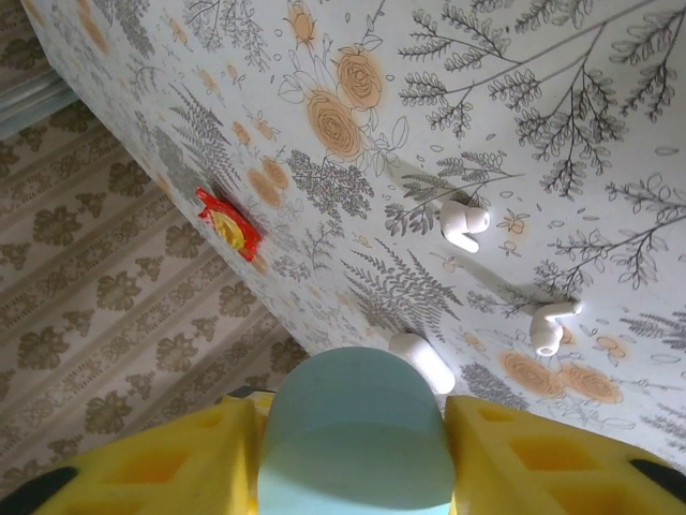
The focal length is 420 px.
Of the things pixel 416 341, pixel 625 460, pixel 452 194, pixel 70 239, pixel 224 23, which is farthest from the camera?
pixel 70 239

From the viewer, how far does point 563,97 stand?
135 millimetres

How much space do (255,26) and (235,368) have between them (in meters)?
0.642

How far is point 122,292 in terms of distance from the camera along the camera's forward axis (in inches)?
27.62

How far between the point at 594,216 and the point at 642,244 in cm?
1.9

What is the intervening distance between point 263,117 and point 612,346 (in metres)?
0.243

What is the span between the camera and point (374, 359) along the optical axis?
9.2cm

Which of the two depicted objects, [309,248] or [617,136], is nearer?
[617,136]

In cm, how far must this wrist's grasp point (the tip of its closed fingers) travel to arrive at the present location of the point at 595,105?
11.9

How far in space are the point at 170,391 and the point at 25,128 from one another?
19.52 inches

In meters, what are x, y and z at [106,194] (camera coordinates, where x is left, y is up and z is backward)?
(0.411, 0.107, -0.712)

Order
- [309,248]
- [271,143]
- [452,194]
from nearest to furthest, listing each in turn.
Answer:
[452,194], [271,143], [309,248]

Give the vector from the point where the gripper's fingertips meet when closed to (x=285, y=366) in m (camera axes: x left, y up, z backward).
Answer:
(0.115, -0.170, -0.695)

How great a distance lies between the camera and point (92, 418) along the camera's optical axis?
65.9 centimetres

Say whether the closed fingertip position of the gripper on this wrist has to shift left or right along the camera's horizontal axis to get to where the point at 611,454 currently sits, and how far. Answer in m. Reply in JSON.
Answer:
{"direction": "right", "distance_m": 0.040}

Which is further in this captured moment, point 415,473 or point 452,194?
point 452,194

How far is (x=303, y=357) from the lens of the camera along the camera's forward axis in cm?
80.4

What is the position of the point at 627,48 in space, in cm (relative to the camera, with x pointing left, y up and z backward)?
(-7.8, 5.7, -11.4)

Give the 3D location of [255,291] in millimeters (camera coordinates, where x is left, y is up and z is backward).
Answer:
(148, -56, -688)

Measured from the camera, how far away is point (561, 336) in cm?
20.2

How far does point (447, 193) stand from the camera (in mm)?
205

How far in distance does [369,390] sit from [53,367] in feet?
2.446

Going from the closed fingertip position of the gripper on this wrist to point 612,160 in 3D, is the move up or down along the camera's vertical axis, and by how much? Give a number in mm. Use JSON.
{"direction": "up", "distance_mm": 68}

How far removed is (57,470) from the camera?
63mm

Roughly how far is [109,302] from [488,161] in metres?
0.697

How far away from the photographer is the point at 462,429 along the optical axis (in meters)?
0.081

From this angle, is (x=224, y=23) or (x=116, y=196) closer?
(x=224, y=23)
